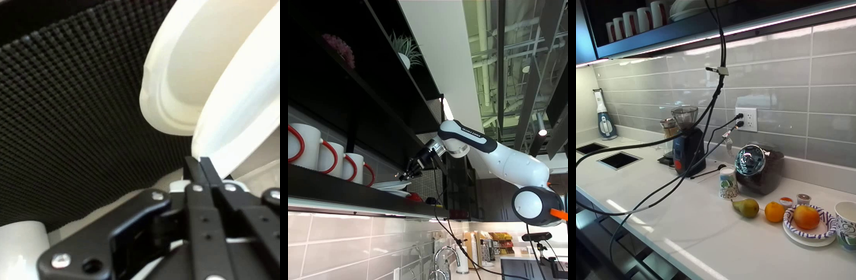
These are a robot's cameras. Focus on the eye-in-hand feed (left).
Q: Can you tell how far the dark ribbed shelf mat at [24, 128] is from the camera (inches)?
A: 8.4 in
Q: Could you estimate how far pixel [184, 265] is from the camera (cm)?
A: 8.4 cm
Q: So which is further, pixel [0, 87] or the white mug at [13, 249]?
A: The white mug at [13, 249]
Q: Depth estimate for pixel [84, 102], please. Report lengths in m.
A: 0.217 m
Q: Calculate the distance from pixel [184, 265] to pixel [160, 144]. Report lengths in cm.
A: 24.6 cm
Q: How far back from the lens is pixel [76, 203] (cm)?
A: 37.9 cm
